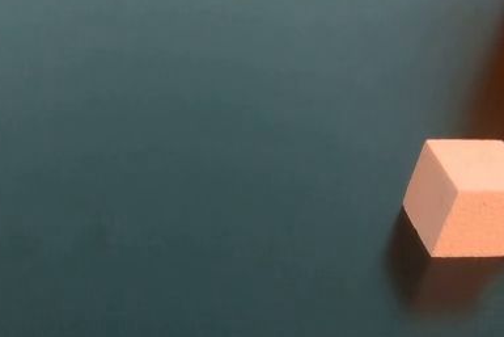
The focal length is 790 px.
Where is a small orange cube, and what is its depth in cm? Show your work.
Location: (469, 196)
Opposite edges: (471, 139), (471, 257)
Size in pixels = 257 - 139 = 118 px
Actual size ~ 5.3 cm
Depth = focal length * actual size / size in pixels = 790 * 5.3 / 118 = 35.5 cm
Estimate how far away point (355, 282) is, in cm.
33.1
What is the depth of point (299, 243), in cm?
34.8
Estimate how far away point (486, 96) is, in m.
0.468
